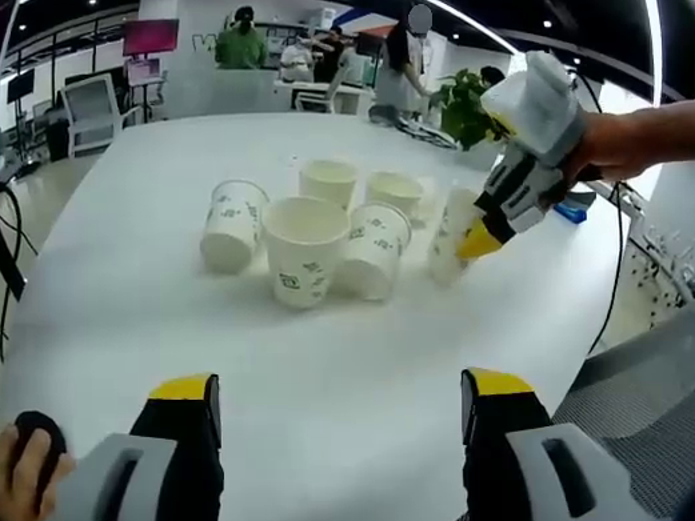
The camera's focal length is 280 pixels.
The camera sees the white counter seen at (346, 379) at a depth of 208 mm.
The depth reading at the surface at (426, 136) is 1010 mm.
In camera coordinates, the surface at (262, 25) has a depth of 3418 mm.
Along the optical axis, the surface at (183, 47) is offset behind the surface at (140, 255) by 2594 mm.
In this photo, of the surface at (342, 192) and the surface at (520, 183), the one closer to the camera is the surface at (520, 183).
